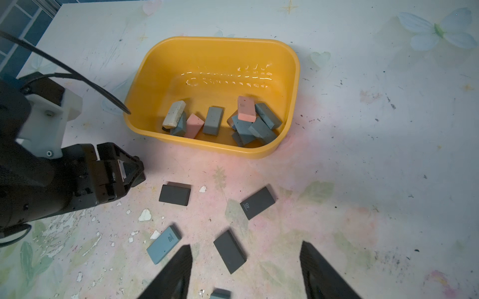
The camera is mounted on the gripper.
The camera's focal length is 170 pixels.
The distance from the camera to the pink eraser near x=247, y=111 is 239 millimetres.
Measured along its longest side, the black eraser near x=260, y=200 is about 44 millimetres.
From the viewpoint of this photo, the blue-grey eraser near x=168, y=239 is 242 millimetres away.
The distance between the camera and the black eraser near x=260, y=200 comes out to 238 millimetres.
